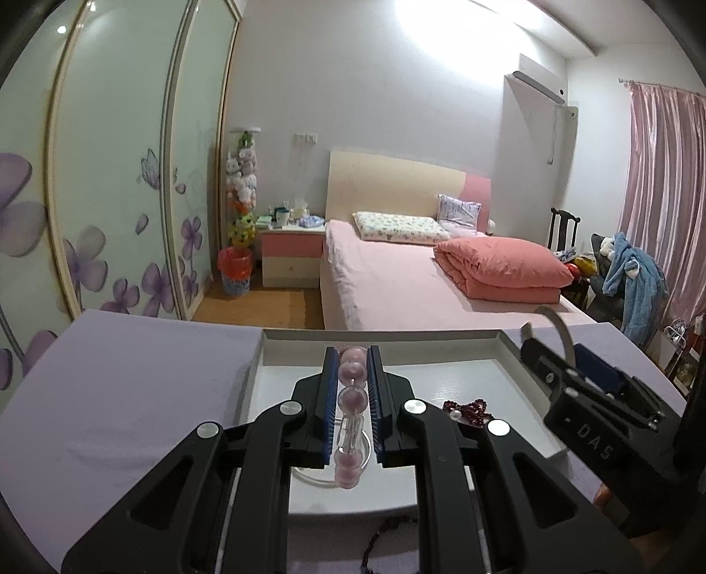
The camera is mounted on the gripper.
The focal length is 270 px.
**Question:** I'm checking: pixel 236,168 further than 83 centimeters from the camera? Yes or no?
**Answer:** yes

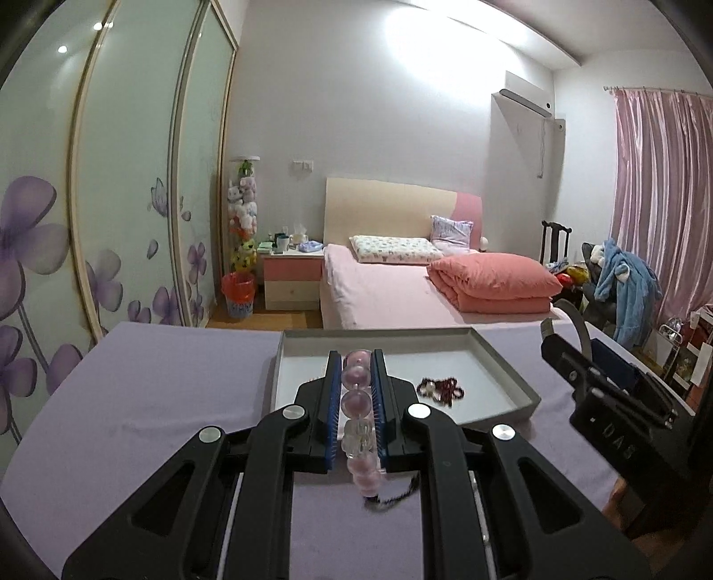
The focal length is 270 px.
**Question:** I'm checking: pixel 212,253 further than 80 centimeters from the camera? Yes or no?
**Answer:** yes

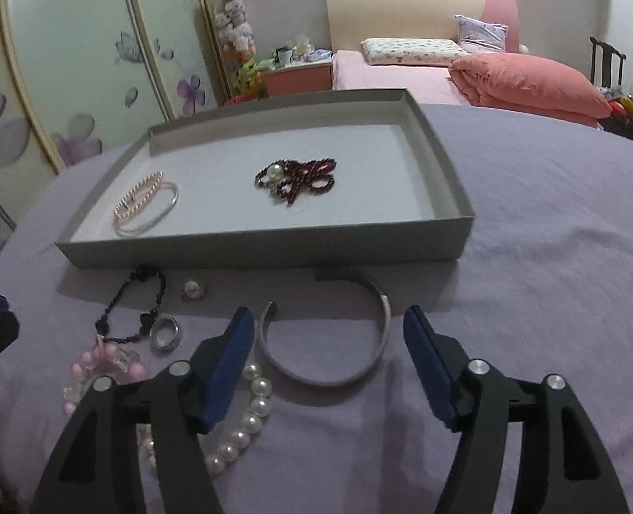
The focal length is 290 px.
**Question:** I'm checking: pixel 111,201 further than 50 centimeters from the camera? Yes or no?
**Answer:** no

